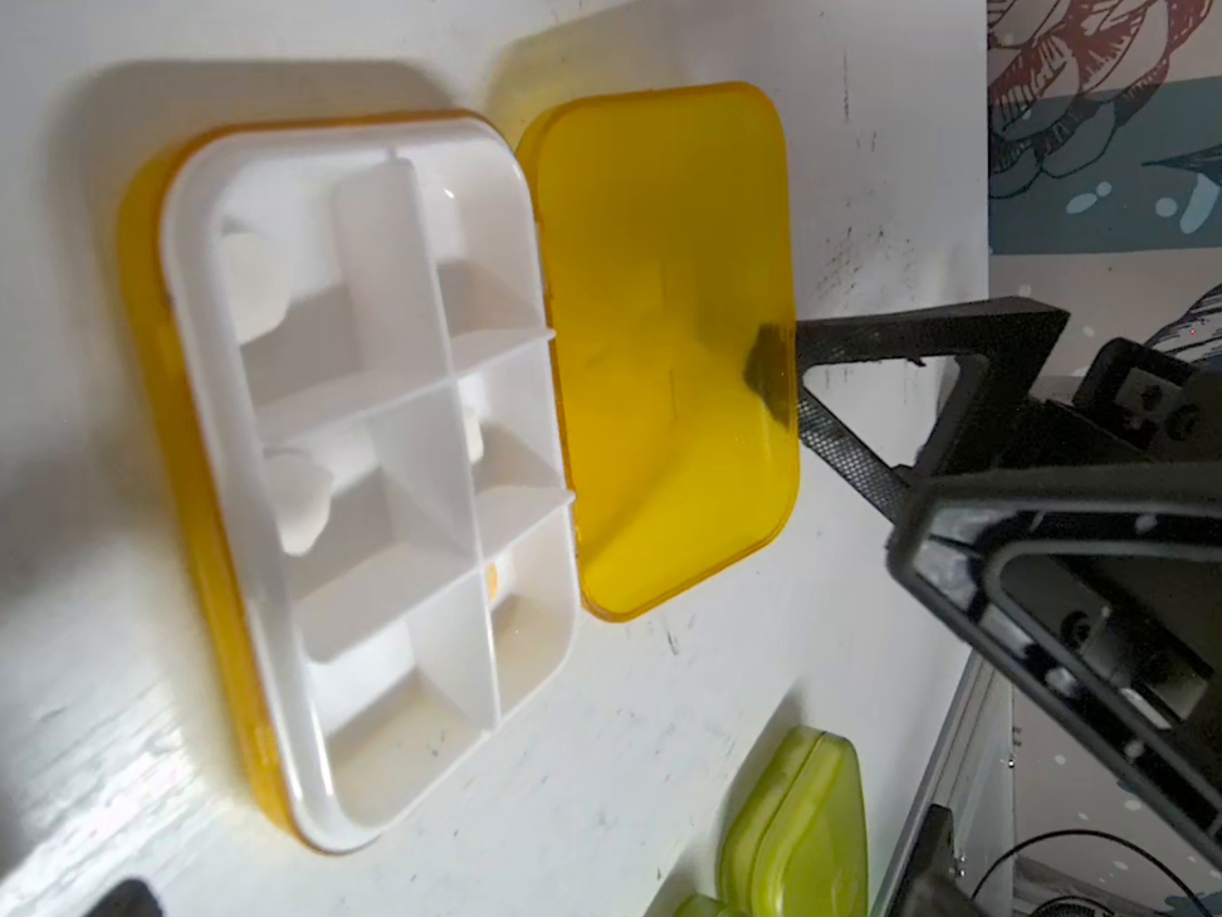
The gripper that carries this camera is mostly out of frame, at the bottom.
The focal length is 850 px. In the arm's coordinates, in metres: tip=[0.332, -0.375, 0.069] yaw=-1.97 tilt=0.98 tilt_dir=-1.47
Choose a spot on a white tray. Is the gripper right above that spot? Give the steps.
White tray: at (451, 620)
Where the gripper would land: (300, 805)
Gap right in the image ~ 0.030 m
Gap up in the image ~ 0.019 m
Image right, in the arm's axes = (cos(yaw), sin(yaw)) = (cos(-1.97), sin(-1.97)) = (-0.389, -0.921)
Image up, in the arm's axes = (-sin(yaw), cos(yaw)) = (0.921, -0.389)
Move = gap right * image right + gap up * image up = 0.030 * (-0.389, -0.921) + 0.019 * (0.921, -0.389) = (0.006, -0.035) m
Goal = tip + move = (0.332, -0.375) + (0.006, -0.035) = (0.338, -0.410) m
Length of the move = sqrt(0.006**2 + (-0.035)**2) = 0.036 m
Lined up (within 0.02 m)? 0.036 >= 0.02, so no
